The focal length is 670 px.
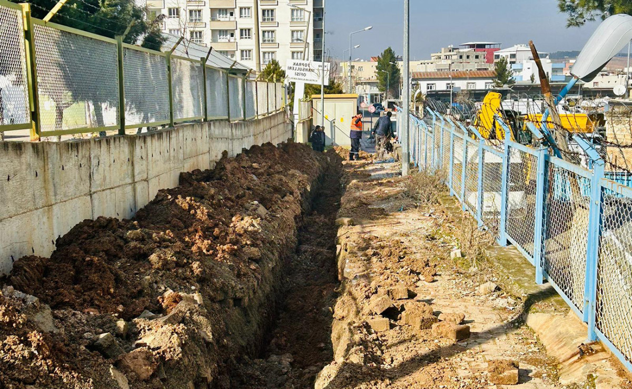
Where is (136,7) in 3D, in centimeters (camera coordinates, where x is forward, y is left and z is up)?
(1600, 432, 448)

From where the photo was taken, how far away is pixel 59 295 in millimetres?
5102

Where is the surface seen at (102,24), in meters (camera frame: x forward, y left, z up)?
(13.99, 4.48, 3.57)

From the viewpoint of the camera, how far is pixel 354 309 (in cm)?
699

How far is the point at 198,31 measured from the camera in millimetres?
79188

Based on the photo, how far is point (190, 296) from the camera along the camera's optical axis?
5.89 m

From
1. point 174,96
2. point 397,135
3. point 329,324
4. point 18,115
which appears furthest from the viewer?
point 397,135

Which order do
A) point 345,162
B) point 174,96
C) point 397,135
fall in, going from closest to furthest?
1. point 174,96
2. point 345,162
3. point 397,135

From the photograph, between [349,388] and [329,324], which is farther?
[329,324]

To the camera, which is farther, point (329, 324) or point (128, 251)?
point (329, 324)

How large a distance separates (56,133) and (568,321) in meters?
5.00

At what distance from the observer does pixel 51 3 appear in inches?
476

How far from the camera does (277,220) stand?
10.9m

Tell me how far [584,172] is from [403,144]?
41.7 feet

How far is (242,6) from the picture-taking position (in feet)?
260

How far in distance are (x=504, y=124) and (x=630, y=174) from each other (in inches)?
133

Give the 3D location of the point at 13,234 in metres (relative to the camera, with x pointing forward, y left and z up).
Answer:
(5.39, 2.45, -0.33)

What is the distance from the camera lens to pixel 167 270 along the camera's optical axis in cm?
643

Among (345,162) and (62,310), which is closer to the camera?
(62,310)

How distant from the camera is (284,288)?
31.1 ft

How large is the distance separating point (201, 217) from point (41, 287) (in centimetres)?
347

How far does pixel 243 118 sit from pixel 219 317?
11.8 metres

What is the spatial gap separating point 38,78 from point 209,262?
2530 mm
